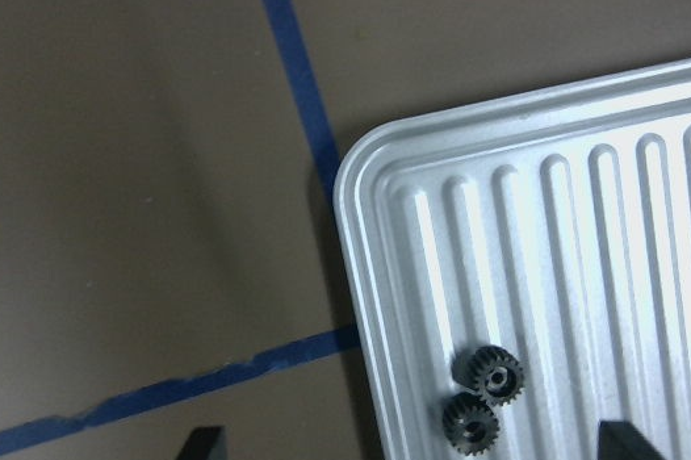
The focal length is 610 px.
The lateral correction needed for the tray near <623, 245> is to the right.
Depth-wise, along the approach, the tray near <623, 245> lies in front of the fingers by 94 millimeters.
